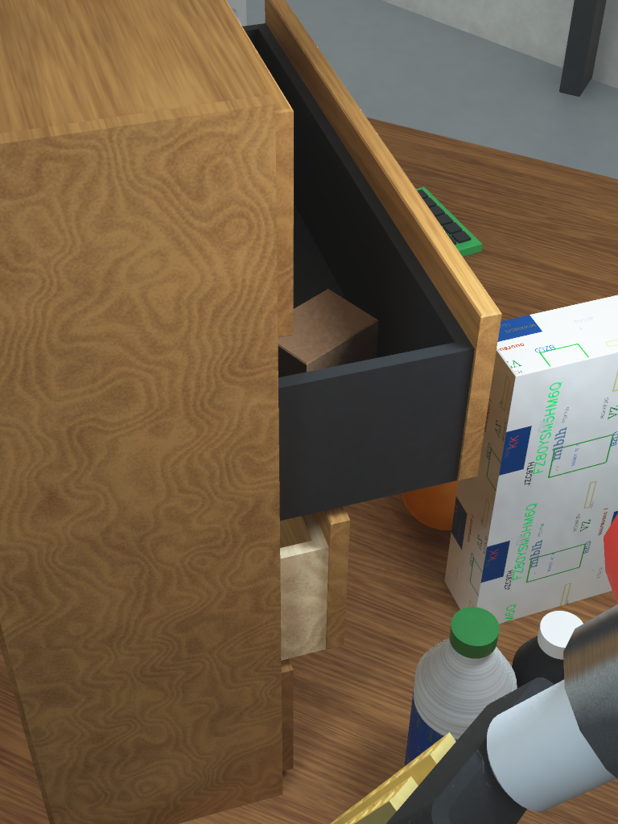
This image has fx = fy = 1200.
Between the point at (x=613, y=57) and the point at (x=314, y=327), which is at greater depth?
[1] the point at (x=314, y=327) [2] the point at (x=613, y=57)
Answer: 2
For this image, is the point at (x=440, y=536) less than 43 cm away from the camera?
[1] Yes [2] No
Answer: 2
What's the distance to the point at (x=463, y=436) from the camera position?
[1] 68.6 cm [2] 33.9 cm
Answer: 1
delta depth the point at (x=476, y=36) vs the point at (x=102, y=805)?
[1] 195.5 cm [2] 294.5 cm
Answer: 2
